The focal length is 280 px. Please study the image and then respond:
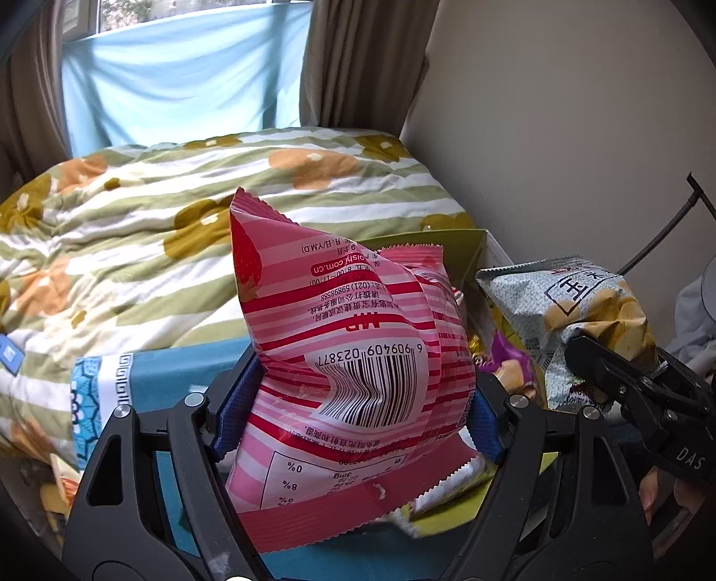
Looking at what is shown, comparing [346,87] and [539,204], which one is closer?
[539,204]

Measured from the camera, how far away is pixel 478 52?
71.7 centimetres

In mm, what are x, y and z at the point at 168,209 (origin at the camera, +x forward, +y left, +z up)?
(656, 552, 191)

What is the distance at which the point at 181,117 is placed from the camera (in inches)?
36.97

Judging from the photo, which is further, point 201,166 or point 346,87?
point 346,87

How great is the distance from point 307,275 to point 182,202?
2.678ft

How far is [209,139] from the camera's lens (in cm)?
95.0

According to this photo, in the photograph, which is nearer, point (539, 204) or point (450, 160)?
point (539, 204)

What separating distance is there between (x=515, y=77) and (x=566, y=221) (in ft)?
1.68

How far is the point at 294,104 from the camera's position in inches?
46.11

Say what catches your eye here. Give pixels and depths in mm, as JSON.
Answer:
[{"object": "pink striped snack bag", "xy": [353, 339], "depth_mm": 70}, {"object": "flowered quilt", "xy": [178, 223], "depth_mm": 649}, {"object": "box", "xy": [470, 254], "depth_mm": 385}, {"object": "beige wall", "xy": [559, 133], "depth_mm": 566}, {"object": "blue-topped table", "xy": [178, 380], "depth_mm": 285}]

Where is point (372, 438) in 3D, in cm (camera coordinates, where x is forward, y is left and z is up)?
(6.5, -0.4, -4.4)

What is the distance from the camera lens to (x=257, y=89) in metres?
1.05

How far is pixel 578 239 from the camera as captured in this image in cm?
59.6

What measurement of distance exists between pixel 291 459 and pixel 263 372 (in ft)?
0.11

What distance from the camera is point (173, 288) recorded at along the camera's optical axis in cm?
53.5

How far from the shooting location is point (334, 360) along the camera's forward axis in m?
0.07

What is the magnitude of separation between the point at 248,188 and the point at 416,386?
0.82 metres
